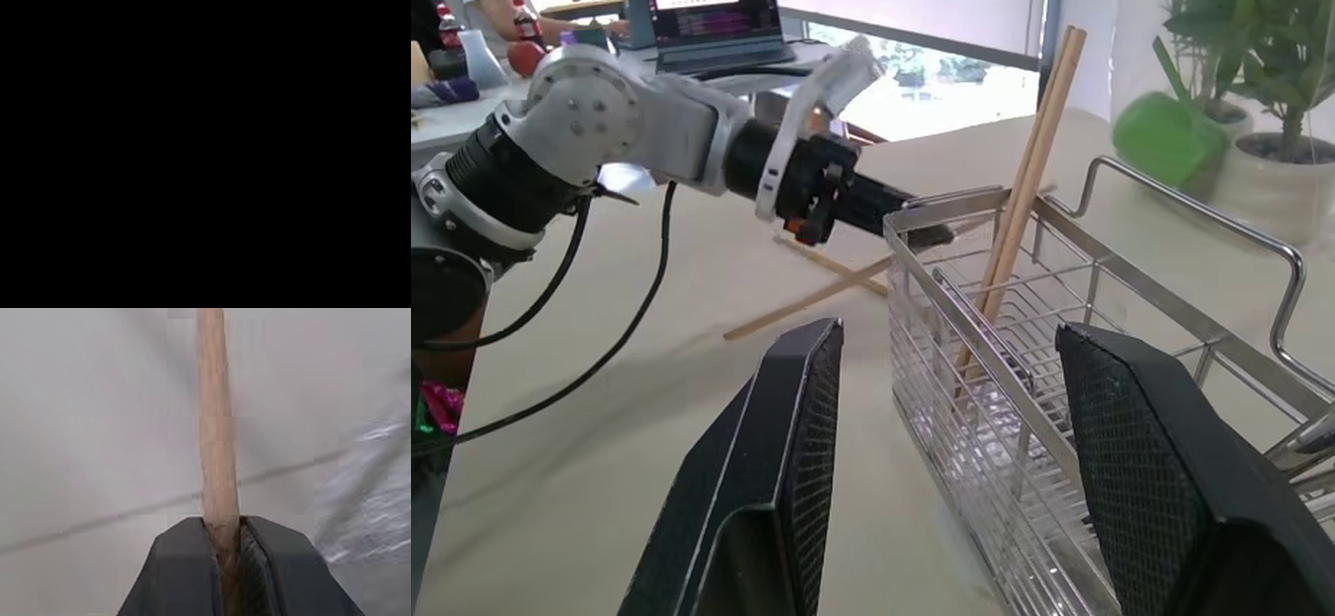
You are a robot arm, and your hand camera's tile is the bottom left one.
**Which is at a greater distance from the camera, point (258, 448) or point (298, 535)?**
point (258, 448)

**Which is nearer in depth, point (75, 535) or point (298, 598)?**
point (298, 598)

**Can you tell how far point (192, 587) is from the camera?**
2.8in

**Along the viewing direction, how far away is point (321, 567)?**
3.0in

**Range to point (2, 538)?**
7.9in

